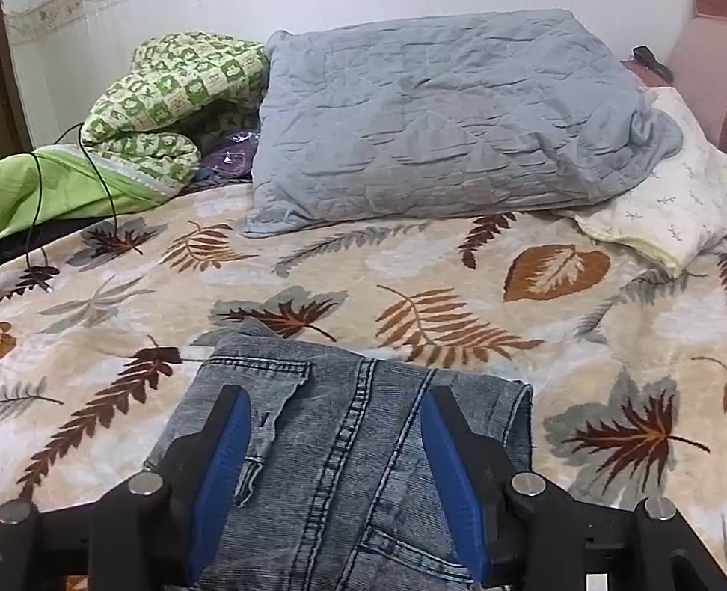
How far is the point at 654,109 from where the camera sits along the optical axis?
52.2cm

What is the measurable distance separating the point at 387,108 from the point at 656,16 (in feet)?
2.61

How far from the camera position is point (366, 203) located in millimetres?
635

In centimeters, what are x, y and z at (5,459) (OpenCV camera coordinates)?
(-31.9, 15.5, 30.3)

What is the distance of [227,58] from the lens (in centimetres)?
73.8

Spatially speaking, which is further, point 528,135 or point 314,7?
point 314,7

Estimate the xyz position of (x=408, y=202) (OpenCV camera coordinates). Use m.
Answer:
(0.063, -0.128, 0.627)

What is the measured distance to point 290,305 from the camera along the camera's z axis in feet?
1.65

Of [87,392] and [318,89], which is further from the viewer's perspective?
[318,89]

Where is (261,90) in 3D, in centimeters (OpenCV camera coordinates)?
(-19.0, -38.7, 79.4)

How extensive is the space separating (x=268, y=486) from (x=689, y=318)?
0.44m

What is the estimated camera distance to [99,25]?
36.86 inches

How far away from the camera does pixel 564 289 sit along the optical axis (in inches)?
19.09

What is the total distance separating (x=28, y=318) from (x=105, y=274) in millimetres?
138

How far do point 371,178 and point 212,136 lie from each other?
433mm

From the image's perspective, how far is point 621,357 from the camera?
351 millimetres

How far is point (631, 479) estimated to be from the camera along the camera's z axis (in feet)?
0.89

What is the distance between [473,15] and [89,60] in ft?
3.37

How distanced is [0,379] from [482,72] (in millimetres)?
765

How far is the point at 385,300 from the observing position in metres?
0.50

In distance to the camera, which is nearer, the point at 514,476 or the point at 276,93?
the point at 514,476

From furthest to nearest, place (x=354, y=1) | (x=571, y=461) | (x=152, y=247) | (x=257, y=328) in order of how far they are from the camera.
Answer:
1. (x=354, y=1)
2. (x=152, y=247)
3. (x=257, y=328)
4. (x=571, y=461)

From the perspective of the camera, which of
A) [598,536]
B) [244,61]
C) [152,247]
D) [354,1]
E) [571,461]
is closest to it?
[598,536]
